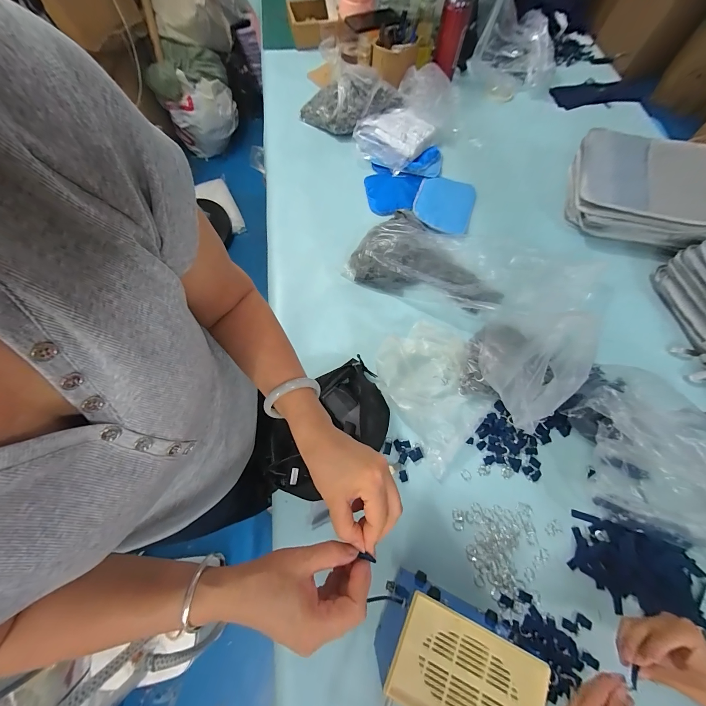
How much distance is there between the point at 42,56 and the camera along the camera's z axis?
136mm

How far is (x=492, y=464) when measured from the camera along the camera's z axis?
1.838 ft

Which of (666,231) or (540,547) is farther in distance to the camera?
(666,231)

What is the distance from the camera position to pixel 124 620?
0.836ft

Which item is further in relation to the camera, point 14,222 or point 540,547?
point 540,547

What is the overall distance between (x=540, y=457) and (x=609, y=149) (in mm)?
747

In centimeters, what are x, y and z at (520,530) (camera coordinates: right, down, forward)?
(29.3, 31.0, 51.9)

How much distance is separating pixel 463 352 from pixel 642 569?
17.49 inches

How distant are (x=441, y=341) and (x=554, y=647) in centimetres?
51.3

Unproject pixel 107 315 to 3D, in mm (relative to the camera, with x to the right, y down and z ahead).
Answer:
(-147, -22, 178)

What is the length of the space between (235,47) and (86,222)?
2.025 meters

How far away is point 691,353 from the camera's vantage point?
2.085ft

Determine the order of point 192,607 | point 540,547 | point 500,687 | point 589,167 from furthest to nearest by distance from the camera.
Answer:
point 589,167
point 540,547
point 500,687
point 192,607

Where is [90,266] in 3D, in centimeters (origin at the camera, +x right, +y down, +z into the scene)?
(-15.1, -5.0, 17.1)

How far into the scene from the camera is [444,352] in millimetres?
613

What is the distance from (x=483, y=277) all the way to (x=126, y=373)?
2.119ft

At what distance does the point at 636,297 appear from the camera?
690 millimetres

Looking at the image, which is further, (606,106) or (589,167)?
(606,106)

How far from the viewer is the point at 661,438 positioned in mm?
497

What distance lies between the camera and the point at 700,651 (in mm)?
377

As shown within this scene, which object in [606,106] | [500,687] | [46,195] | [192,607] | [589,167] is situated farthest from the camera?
[606,106]

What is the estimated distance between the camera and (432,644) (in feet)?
1.220

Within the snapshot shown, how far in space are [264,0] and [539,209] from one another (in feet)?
3.944
